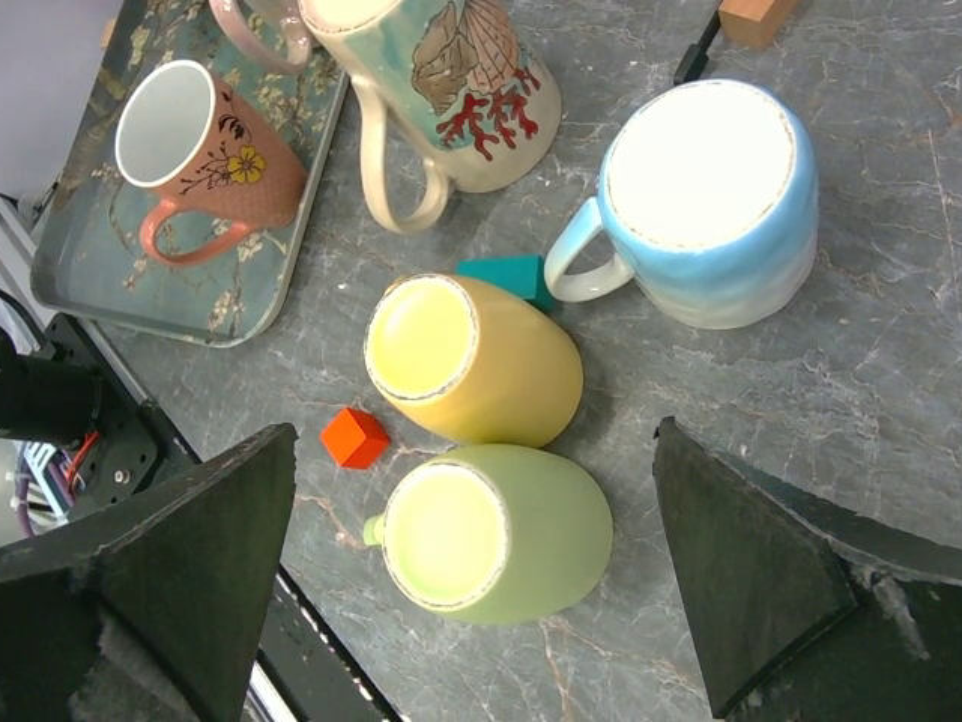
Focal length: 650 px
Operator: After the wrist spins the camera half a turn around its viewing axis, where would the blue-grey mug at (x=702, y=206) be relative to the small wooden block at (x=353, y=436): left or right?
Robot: left
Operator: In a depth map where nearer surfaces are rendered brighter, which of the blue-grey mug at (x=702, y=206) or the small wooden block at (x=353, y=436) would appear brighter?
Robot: the blue-grey mug
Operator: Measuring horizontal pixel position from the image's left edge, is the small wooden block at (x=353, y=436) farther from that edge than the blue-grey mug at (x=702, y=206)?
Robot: no
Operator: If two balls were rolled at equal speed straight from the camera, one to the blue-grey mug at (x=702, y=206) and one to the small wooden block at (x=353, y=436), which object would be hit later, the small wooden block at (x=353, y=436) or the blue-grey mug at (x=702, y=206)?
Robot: the small wooden block
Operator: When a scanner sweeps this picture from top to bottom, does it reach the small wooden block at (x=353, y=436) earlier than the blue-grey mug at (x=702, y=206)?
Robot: no
